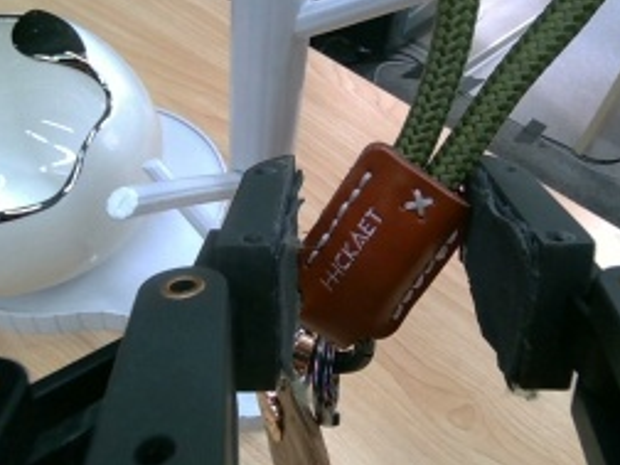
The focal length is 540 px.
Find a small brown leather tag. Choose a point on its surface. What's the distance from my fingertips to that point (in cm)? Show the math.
Where the fingertips would meet: pixel (380, 212), depth ≈ 11.2 cm
Small brown leather tag: pixel (380, 242), depth ≈ 8.9 cm
Ahead = object depth − fingertip depth = 8.9 − 11.2 = -2.3 cm
Right of the fingertips ≈ -0.2 cm
Down from the fingertips ≈ 0.3 cm
Straight-line distance = √(ahead² + right² + down²) = √((-2.3)² + (-0.2)² + 0.3²) = 2.3 cm
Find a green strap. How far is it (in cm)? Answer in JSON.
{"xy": [572, 6], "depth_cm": 8.2}
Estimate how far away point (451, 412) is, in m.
0.26
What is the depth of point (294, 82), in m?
0.14
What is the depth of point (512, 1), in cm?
211.6
